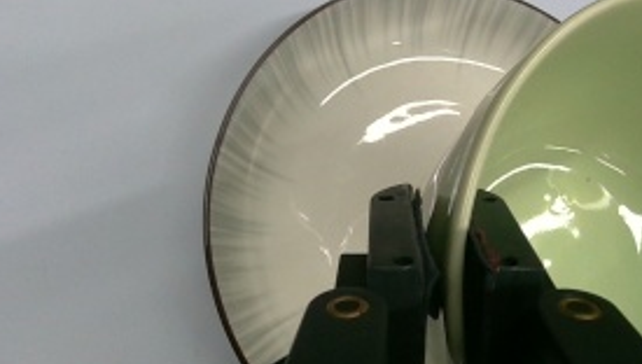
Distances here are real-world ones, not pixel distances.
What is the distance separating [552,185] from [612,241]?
1.26 inches

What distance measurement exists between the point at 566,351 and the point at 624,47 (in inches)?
4.48

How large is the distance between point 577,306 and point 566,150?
0.396 ft

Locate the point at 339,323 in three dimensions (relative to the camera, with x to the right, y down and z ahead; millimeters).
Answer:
(3, 19, 68)

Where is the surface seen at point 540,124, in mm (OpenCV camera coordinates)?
(75, -20, 165)

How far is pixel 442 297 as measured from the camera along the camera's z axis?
0.09m

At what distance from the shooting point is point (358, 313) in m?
0.07

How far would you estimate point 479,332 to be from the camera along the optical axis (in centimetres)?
7.7

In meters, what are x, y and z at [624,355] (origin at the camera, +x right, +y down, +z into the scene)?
(0.037, 0.021, 0.057)

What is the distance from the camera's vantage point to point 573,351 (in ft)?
0.19

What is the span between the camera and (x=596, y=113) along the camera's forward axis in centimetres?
16.2

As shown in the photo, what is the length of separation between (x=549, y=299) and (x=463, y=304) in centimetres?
1.7

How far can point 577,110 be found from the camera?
16.2cm

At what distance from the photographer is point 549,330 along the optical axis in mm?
63

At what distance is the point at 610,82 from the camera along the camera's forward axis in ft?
0.50

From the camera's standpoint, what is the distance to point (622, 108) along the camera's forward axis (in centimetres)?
16.1
